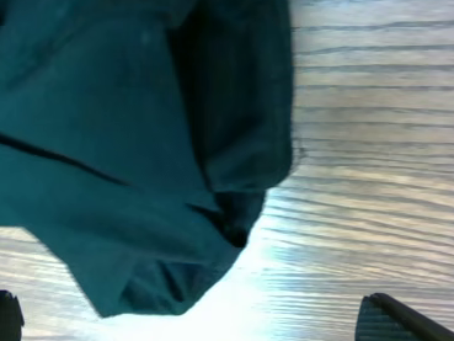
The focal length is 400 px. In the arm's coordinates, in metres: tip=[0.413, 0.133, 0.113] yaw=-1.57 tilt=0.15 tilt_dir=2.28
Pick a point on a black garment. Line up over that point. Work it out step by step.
Black garment: at (53, 99)
Where the gripper would land: (216, 122)
Gap right in the image ≈ -0.079 m
Gap up in the image ≈ 0.009 m
Image right, in the arm's axes = (cos(yaw), sin(yaw)) = (cos(-1.57), sin(-1.57)) = (0.001, -1.000)
Image up, in the arm's axes = (-sin(yaw), cos(yaw)) = (1.000, 0.001)
Move = gap right × image right + gap up × image up = -0.079 × (0.001, -1.000) + 0.009 × (1.000, 0.001) = (0.009, 0.079) m
New position = tip + move = (0.413, 0.133) + (0.009, 0.079) = (0.422, 0.212) m
Distance to move = √(0.009² + 0.079²) = 0.080 m
Lined up to begin with (within 0.02 m)? 0.080 ≥ 0.02, so no
